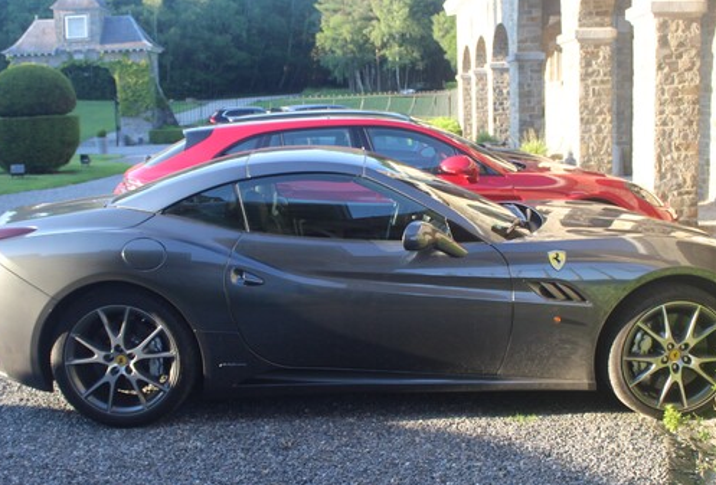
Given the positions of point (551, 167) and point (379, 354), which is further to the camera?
point (551, 167)

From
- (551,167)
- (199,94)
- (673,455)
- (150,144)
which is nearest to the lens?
(673,455)

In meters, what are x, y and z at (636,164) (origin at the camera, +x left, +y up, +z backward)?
(-3.61, 1.01, -10.90)

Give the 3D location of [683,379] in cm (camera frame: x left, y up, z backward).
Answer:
(-167, -70, -432)

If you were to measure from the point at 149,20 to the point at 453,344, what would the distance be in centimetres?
7166

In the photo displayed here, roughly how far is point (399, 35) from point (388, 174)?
6648cm

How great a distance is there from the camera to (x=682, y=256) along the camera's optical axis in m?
4.39

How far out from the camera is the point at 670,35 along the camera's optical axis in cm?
975

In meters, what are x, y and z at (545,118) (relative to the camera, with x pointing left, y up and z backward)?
(-4.55, 3.01, -20.49)

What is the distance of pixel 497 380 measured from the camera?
439 cm

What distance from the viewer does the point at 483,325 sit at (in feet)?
14.2

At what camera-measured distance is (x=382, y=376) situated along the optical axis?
4.46 meters

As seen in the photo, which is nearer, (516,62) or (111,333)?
(111,333)

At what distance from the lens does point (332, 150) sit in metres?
5.29

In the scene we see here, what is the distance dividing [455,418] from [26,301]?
2.32 metres

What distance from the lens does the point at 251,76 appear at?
7992 centimetres

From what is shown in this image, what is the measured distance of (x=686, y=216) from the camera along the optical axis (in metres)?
10.3

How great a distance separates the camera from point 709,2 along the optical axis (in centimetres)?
1331

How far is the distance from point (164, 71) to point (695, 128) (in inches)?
2651

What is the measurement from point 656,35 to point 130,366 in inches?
300

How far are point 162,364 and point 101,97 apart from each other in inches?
2122

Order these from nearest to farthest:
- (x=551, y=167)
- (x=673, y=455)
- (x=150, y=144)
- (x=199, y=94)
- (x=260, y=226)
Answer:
1. (x=673, y=455)
2. (x=260, y=226)
3. (x=551, y=167)
4. (x=150, y=144)
5. (x=199, y=94)
